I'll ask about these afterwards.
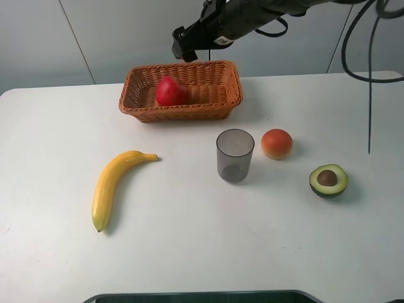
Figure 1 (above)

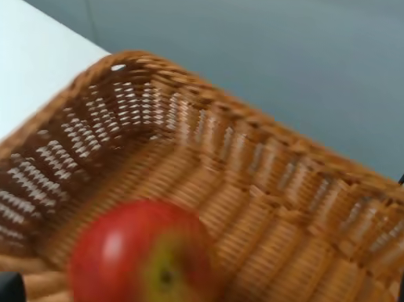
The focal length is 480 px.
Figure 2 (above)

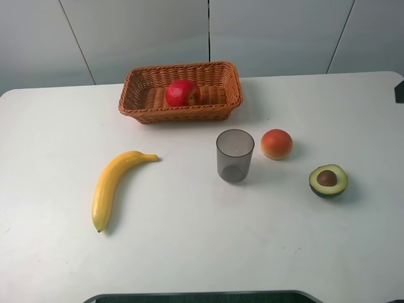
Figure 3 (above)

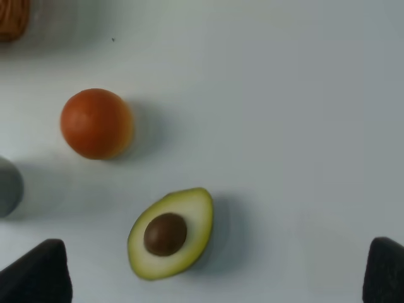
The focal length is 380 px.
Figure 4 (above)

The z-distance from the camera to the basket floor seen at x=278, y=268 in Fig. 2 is 345 mm.
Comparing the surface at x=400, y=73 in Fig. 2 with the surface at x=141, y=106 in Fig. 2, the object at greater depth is the surface at x=400, y=73 in Fig. 2.
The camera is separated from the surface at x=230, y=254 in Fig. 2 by 348 mm.
